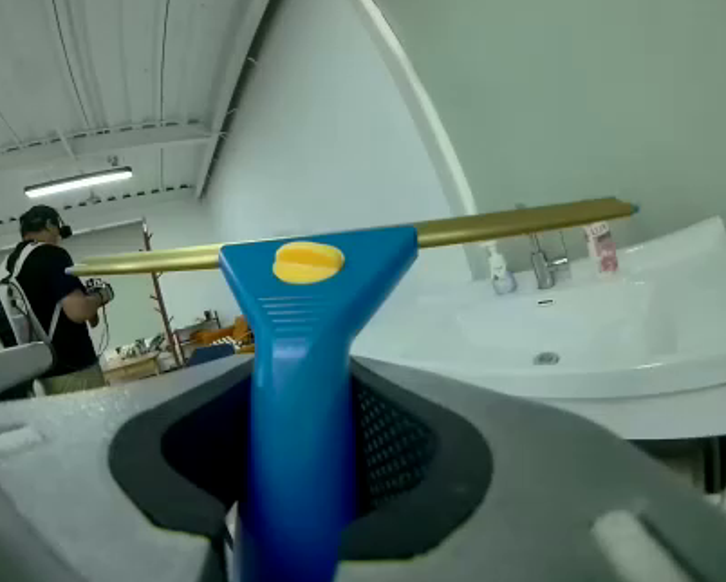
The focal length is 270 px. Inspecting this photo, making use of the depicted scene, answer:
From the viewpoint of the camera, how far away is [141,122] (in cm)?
170.8

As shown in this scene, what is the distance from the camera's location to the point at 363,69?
94.7 cm

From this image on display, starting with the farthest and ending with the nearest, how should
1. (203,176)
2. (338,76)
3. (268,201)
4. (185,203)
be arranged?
(185,203), (203,176), (268,201), (338,76)

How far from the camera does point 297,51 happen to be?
1.165m

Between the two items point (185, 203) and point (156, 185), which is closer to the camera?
point (156, 185)

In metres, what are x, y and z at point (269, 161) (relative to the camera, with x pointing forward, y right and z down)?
(1.843, -0.703, -0.982)

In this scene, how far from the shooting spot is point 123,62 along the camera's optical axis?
1012mm

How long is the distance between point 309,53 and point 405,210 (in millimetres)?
1047

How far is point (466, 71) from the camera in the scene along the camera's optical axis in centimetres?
81.9

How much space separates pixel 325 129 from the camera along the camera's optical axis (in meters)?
1.273

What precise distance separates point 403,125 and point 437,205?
34.5 centimetres

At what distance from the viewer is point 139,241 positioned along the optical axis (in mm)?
3359

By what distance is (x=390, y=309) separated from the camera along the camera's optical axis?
56.30 inches

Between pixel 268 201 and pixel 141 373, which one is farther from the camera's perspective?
pixel 141 373

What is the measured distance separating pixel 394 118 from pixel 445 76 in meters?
0.276

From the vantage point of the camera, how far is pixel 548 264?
2.464 ft

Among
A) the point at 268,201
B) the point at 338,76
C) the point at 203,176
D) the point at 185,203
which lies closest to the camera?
the point at 338,76

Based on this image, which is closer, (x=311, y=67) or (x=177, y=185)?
(x=311, y=67)

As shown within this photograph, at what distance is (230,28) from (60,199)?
11.126ft

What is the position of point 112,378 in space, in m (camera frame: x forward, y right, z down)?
(3.015, -3.498, 1.509)

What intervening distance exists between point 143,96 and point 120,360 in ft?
12.356

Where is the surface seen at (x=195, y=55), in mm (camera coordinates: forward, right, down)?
(1293, -1213, -1732)

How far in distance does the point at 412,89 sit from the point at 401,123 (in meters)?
0.182
